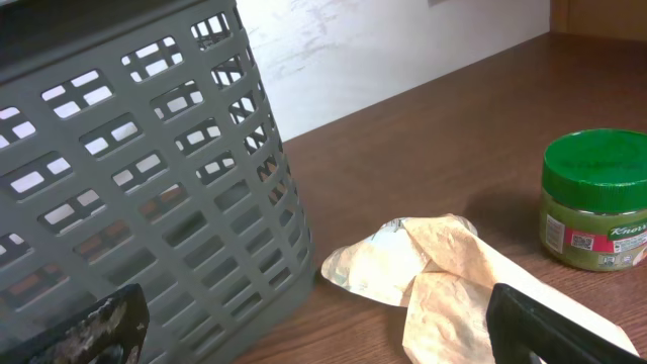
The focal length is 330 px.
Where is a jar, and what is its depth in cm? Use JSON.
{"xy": [593, 176], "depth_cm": 20.7}
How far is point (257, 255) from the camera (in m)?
0.255
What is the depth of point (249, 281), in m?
0.260
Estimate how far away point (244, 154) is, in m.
0.213
